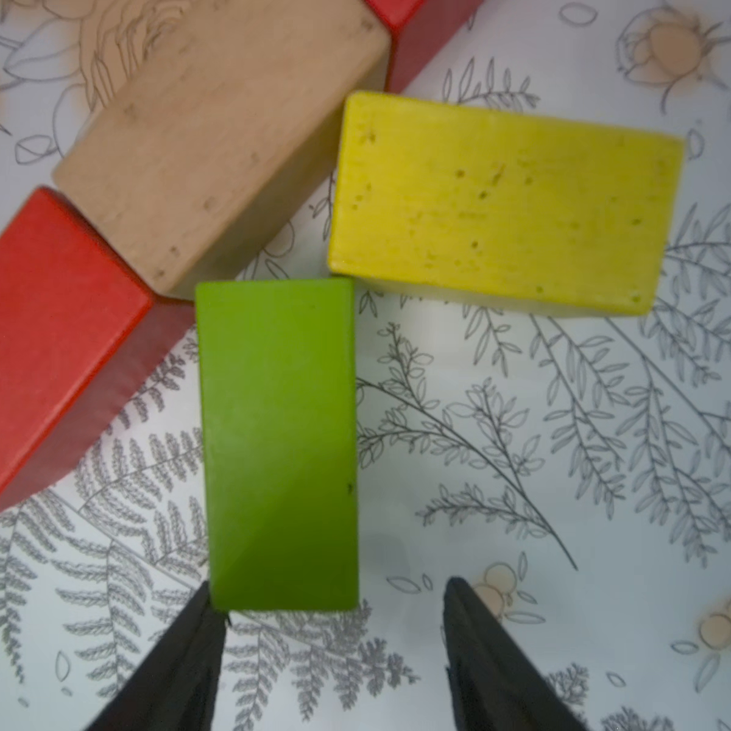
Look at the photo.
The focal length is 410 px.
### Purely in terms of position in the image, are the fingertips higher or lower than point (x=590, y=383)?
lower

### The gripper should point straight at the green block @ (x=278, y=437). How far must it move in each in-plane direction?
left by 1.0 centimeters and up by 4.3 centimeters

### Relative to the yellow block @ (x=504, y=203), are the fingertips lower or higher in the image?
lower

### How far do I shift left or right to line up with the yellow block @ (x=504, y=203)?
right by 3.1 centimeters

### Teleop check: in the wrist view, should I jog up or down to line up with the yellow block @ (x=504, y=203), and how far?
up by 8.0 centimeters

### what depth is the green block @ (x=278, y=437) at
about 7.6 centimeters

